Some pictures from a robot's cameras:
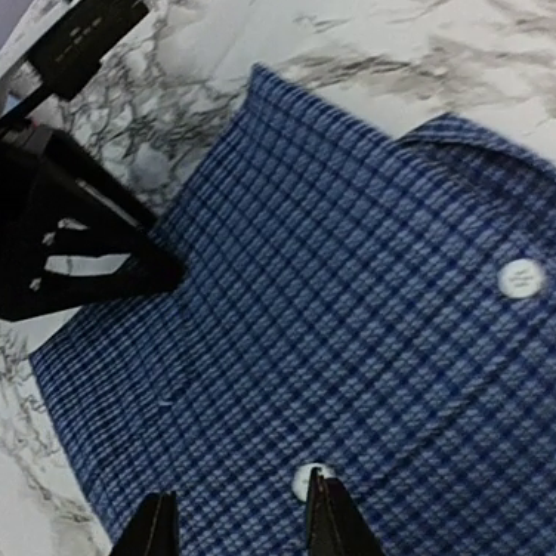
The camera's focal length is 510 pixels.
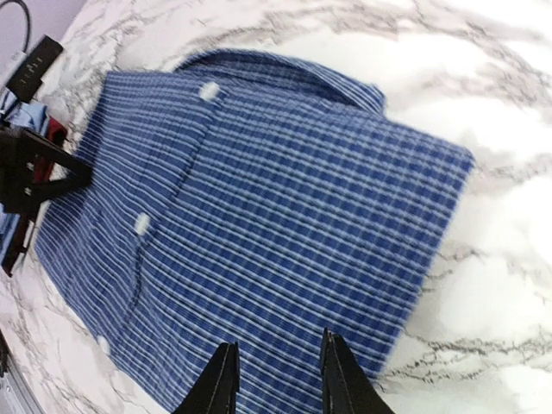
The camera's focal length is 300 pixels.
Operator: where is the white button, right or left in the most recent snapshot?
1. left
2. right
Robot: 1. left
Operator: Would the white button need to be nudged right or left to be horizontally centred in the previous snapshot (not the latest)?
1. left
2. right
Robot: 1. left
